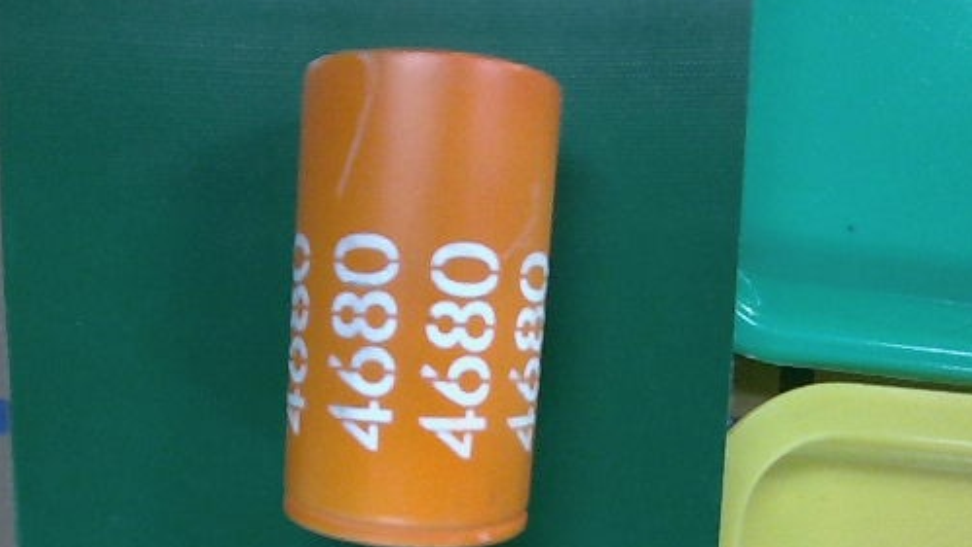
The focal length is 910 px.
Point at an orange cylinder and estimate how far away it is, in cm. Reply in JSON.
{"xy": [431, 148], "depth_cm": 14.2}
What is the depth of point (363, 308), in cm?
14.6
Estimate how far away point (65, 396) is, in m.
0.185
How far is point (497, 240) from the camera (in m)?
0.147
